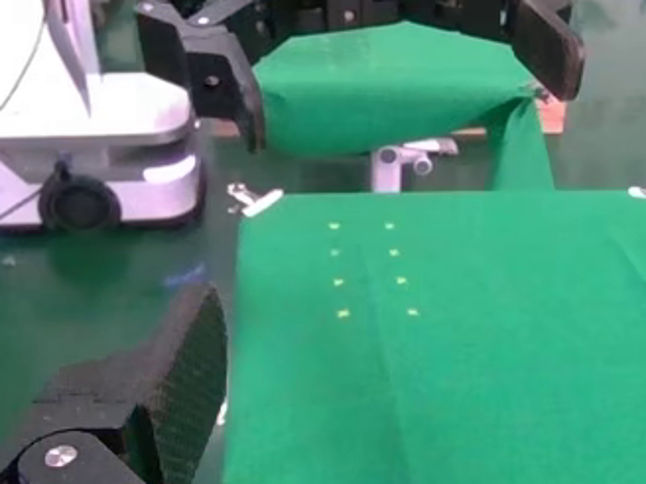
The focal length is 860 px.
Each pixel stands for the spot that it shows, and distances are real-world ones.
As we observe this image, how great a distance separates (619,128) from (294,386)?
2143mm

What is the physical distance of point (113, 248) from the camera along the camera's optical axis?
2.23 meters

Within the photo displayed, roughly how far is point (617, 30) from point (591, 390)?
9.805 ft

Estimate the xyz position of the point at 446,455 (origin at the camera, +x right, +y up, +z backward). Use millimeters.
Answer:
(112, -193, -766)

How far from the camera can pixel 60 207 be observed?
2.29m

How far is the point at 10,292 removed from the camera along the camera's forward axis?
2.08m

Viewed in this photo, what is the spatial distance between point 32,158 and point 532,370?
1.70 m

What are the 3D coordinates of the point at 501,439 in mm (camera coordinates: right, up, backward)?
(166, -184, -779)

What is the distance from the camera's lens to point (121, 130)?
2273mm

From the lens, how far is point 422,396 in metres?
0.84

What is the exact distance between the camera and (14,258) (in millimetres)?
2203

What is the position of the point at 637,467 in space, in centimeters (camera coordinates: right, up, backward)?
(28.0, -20.1, -73.2)

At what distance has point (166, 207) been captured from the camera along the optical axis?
92.07 inches

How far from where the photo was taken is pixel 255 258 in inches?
42.35

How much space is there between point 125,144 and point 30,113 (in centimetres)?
23.5

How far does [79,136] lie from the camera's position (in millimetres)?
2241

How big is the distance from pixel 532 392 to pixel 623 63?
2.65 metres

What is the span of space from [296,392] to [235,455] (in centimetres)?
9.7
